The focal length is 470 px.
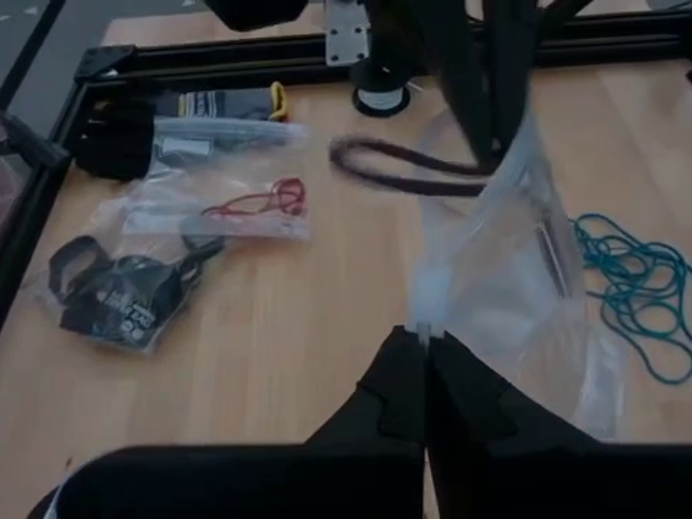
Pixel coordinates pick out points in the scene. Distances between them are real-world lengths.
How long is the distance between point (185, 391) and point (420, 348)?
315mm

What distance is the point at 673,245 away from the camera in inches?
15.34

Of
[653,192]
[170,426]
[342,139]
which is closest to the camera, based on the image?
[170,426]

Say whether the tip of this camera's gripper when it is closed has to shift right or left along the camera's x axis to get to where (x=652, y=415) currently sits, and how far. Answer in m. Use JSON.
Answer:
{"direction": "right", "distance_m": 0.201}

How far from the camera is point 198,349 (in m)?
0.380

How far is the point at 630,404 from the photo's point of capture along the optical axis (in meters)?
0.321

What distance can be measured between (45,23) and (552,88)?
249.3 cm

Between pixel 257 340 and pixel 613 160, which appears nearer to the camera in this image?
pixel 257 340

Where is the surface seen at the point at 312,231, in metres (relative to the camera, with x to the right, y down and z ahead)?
(-0.031, -0.026, 0.437)

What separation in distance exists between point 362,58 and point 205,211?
10.08 inches

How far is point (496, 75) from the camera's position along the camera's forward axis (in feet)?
0.430

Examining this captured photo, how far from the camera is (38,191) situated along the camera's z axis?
1.577ft

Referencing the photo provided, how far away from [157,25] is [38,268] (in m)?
0.397

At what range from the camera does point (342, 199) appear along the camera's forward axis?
0.456 m

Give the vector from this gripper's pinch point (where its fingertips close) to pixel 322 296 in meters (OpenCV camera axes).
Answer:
(-0.038, 0.011, 0.288)

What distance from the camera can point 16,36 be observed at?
2169 millimetres

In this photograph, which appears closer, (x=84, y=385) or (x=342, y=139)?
(x=84, y=385)

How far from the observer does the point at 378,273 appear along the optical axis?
0.404 metres

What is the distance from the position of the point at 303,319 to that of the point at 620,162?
350mm

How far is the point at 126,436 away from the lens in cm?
34.7

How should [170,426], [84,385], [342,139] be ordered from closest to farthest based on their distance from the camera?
[170,426], [84,385], [342,139]

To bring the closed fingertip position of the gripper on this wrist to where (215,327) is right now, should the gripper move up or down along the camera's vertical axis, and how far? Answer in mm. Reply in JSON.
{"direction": "down", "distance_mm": 36}

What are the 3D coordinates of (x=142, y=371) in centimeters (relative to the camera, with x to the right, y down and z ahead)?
(-15.9, 8.7, 37.5)

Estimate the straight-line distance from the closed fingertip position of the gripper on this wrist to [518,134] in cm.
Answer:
6.8

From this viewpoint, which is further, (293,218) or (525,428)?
(293,218)

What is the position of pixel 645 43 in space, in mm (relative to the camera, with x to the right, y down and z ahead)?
(358, -259, 531)

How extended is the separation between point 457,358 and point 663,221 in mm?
424
